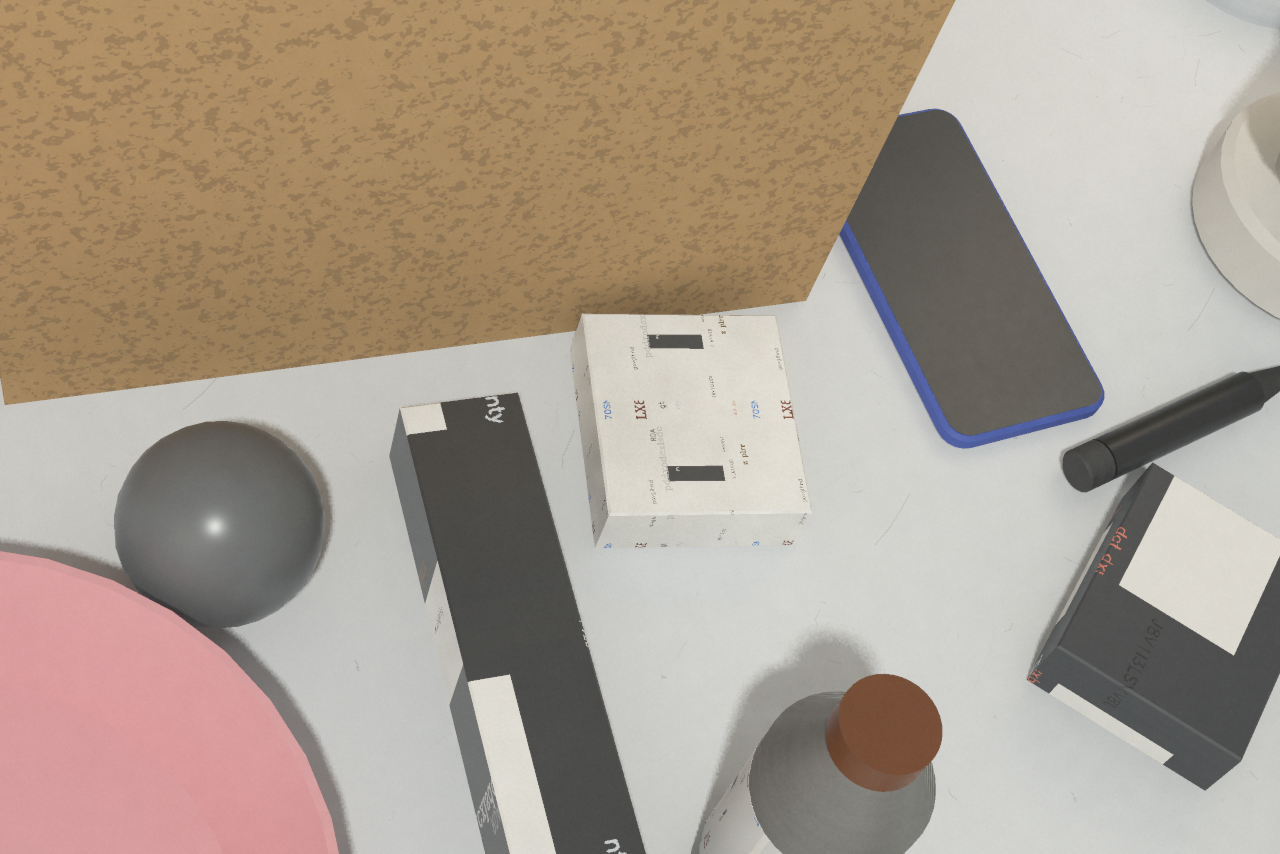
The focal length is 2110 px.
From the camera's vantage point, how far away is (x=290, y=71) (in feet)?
1.997

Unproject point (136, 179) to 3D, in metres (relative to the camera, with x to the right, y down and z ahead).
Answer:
(-0.151, -0.074, 0.633)

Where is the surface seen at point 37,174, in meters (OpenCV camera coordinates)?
(-0.177, -0.074, 0.618)

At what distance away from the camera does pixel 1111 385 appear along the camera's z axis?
0.826 metres

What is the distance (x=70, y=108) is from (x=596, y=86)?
160mm

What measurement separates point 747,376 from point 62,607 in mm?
254

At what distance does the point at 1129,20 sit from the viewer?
3.054ft

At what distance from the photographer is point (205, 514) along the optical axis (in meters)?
0.646

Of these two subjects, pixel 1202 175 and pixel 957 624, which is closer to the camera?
pixel 957 624

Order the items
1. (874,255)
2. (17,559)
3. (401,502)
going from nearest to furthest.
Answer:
(17,559) → (401,502) → (874,255)

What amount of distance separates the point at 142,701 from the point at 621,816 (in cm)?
15.4

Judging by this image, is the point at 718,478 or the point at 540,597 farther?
the point at 718,478

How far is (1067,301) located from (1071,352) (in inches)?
1.24

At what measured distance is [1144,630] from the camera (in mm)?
736

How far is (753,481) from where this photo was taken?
0.738 meters

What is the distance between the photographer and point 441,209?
692 mm

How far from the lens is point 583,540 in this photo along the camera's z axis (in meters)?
0.742

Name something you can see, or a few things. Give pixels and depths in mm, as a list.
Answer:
- bottle (835, 776): 591 mm
- phone (963, 291): 824 mm
